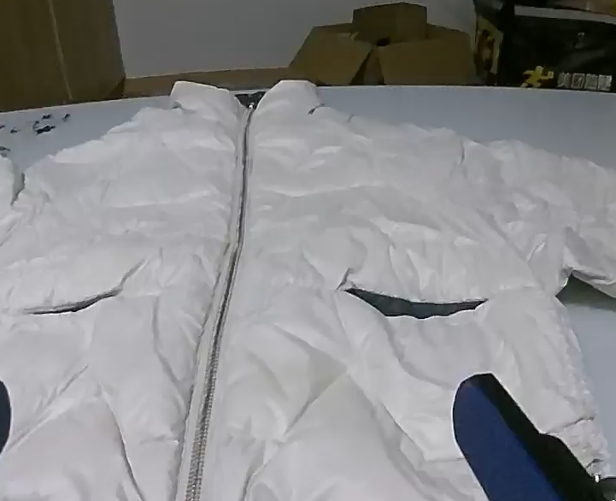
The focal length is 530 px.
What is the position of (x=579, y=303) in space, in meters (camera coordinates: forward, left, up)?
(0.395, -0.227, -0.045)

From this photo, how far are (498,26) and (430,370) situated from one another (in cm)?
153.5

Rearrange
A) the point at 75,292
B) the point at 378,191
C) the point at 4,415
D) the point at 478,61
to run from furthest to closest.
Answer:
1. the point at 478,61
2. the point at 378,191
3. the point at 75,292
4. the point at 4,415

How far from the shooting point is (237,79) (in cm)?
191.4

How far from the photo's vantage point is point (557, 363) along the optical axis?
307 millimetres

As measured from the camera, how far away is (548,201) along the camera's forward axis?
0.525m

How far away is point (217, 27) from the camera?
1.846 metres

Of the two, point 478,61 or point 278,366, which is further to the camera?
point 478,61

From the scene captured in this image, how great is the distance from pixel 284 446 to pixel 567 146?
56.4 cm

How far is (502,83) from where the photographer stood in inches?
62.74

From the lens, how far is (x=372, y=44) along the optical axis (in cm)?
156.3

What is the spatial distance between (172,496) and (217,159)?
44.2 cm

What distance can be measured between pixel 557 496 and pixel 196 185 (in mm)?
550

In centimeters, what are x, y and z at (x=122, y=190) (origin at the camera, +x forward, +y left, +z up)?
(57.7, 21.3, 6.9)

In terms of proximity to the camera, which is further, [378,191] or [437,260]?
[378,191]

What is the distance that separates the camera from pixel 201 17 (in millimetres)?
1819

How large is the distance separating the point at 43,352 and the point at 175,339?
10.5 cm

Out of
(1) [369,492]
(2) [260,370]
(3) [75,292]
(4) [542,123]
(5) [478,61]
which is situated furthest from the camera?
(5) [478,61]

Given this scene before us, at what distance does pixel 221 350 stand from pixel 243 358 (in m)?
0.019

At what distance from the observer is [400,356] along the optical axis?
35.7cm

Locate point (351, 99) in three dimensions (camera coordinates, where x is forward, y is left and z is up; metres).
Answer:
(0.793, -0.071, 0.232)

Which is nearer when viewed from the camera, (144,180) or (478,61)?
(144,180)

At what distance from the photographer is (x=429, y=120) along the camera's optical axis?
2.344ft
